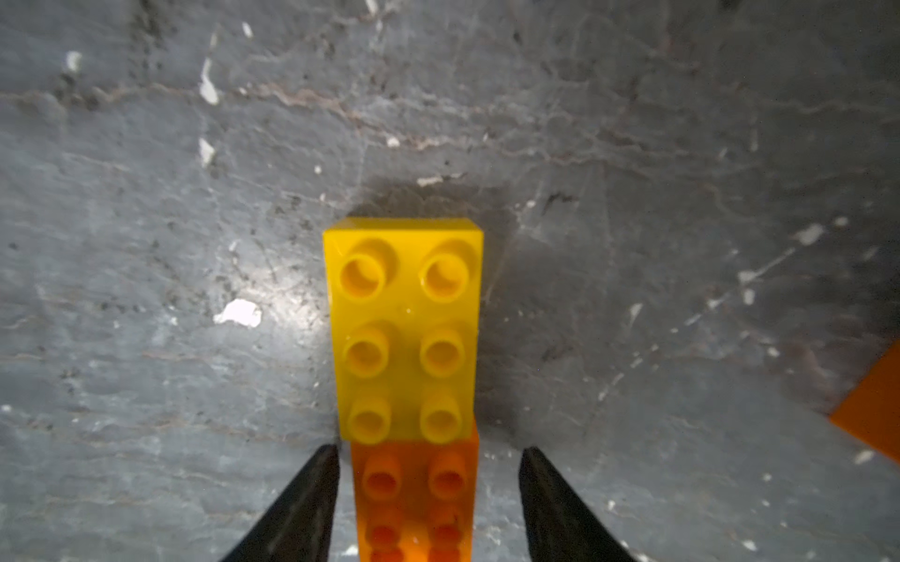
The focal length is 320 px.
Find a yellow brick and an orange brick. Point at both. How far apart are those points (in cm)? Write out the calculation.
Yellow brick: pixel (404, 266), depth ≈ 6.4 cm
Orange brick: pixel (414, 478), depth ≈ 8.1 cm
Gap across the image ≈ 5.0 cm
Depth gap = 8.1 - 6.4 = 1.7 cm
Straight-line distance = √(gap across the image² + depth gap²) = √(5.0² + 1.7²) = 5.3 cm
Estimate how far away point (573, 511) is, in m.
0.067
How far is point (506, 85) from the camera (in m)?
0.072
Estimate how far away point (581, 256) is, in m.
0.084
